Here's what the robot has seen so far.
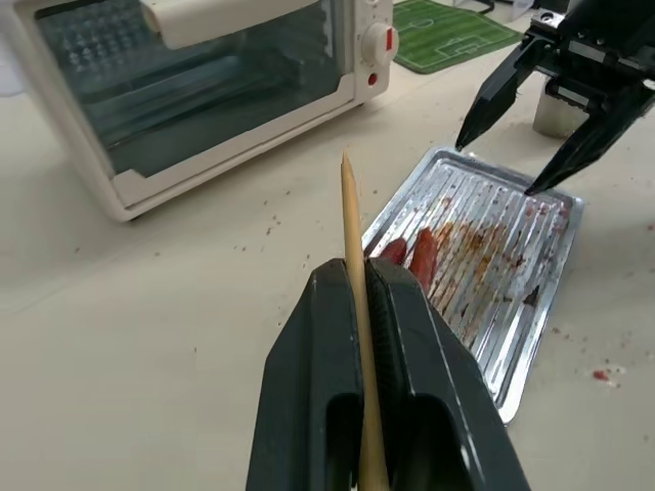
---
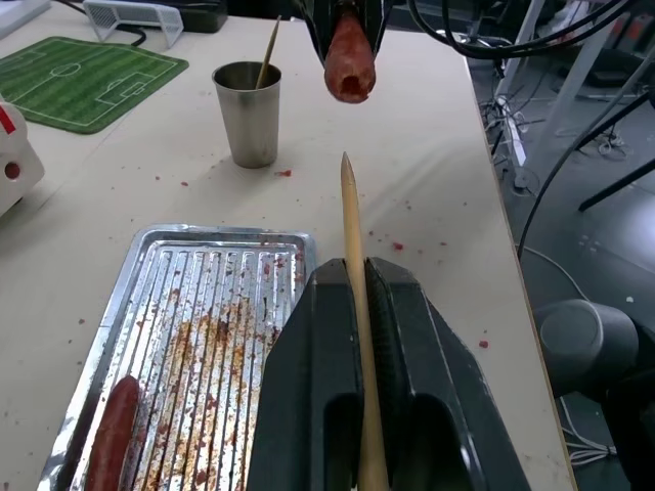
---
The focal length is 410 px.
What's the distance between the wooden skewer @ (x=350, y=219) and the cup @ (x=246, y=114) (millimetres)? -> 265 mm
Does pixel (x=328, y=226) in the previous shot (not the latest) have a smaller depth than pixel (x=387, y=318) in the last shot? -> No
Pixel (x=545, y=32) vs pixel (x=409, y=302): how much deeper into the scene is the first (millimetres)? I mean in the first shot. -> 169 mm
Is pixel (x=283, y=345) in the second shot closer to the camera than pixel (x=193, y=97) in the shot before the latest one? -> Yes
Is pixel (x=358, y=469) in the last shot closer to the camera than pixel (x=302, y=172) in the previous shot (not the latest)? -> Yes
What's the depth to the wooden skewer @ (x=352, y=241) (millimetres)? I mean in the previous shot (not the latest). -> 97 mm
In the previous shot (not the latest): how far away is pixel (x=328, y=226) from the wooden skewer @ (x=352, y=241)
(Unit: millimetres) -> 236 mm
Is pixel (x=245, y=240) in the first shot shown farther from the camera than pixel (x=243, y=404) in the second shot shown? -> Yes
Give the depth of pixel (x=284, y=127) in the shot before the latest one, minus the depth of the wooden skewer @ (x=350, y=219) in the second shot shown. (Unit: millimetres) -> 264 mm
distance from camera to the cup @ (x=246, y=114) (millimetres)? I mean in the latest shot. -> 343 mm
